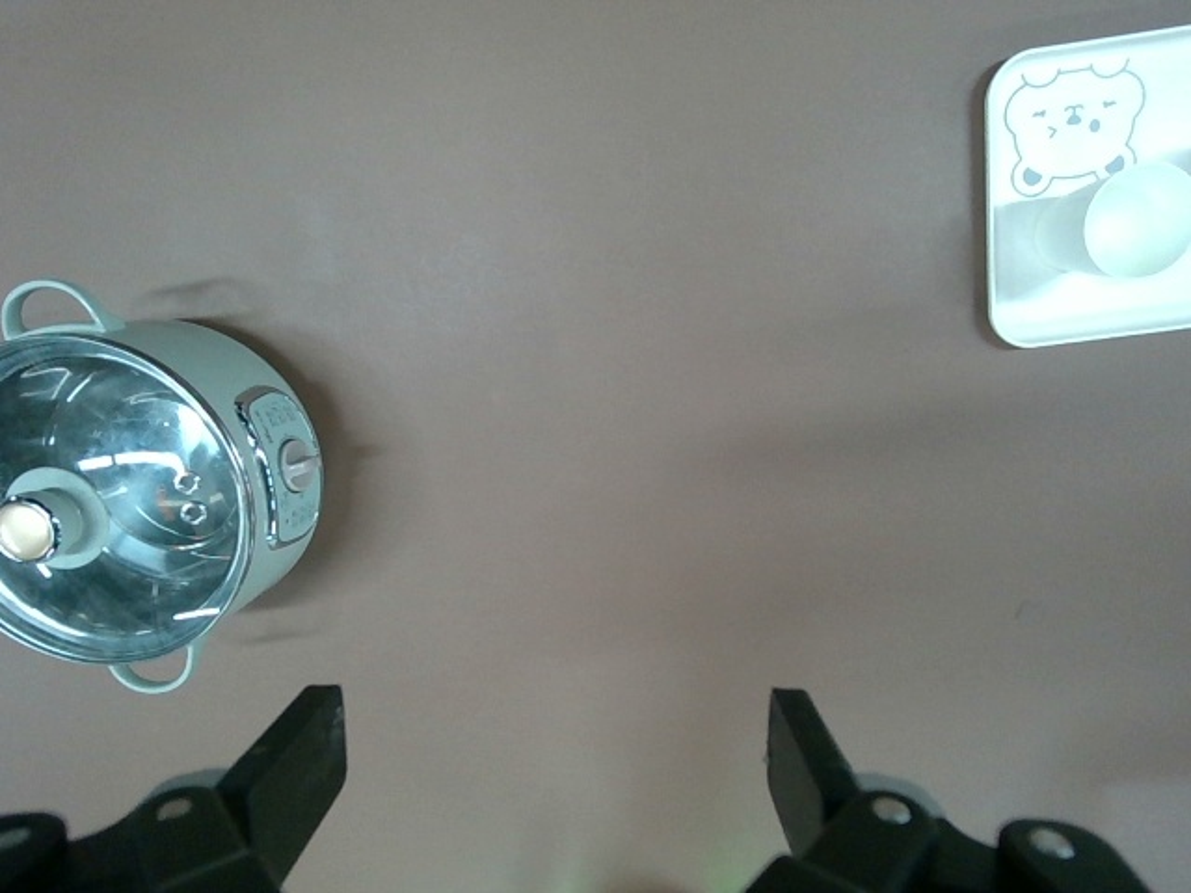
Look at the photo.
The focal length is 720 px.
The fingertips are 45.8 centimetres off the work surface.
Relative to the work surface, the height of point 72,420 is 8.1 centimetres.
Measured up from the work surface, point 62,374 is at 10.6 centimetres.
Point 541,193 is 0.0 centimetres above the work surface.
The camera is 60.5 centimetres above the work surface.
